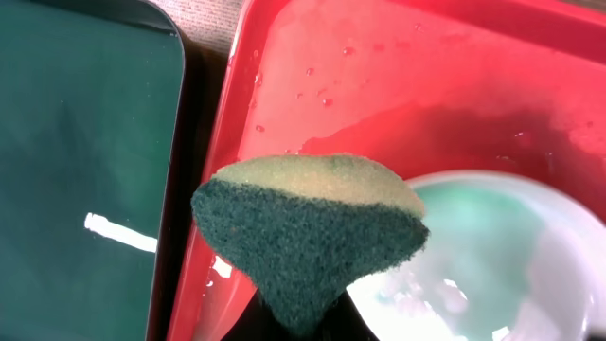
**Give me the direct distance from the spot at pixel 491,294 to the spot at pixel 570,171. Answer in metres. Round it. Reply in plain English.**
The estimated distance from the spot at pixel 570,171 to the spot at pixel 491,294 is 0.08 metres.

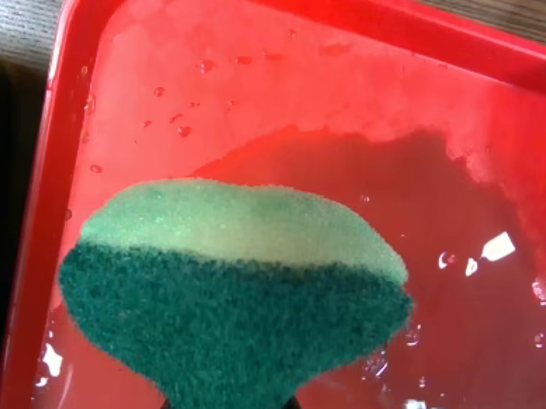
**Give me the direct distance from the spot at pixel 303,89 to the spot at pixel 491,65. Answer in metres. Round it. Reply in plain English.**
The estimated distance from the spot at pixel 491,65 to the spot at pixel 303,89 is 0.08 metres.

